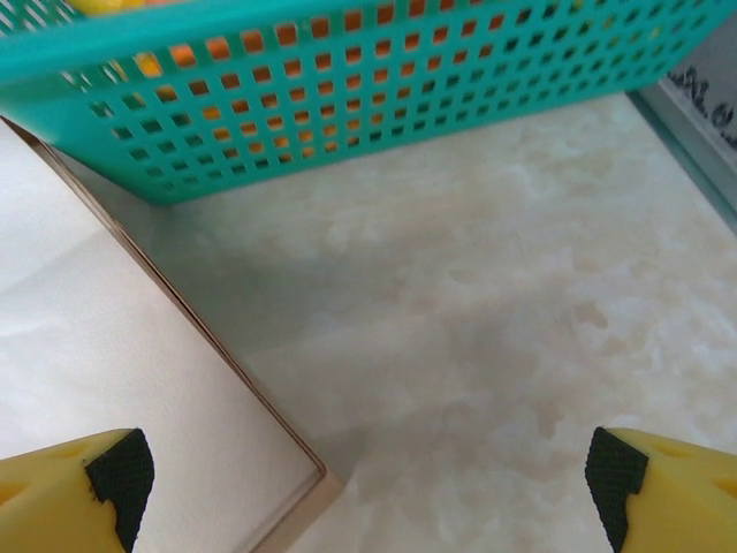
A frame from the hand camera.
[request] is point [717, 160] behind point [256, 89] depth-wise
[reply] yes
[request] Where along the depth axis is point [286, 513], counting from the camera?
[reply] 14.4 cm
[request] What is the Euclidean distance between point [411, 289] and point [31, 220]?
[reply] 16.2 cm
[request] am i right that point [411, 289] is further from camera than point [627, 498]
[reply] yes
